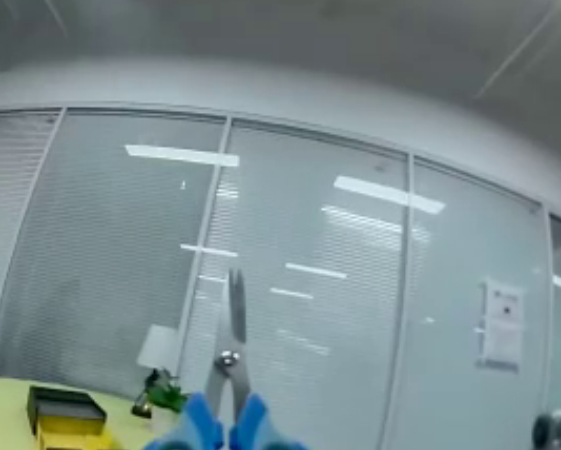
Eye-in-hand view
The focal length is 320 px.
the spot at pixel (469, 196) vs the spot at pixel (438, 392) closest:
the spot at pixel (438, 392)
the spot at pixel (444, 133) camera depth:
6.9 ft
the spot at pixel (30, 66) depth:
6.3 ft
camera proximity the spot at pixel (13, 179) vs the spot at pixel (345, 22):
the spot at pixel (13, 179)
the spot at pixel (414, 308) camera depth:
5.3 ft
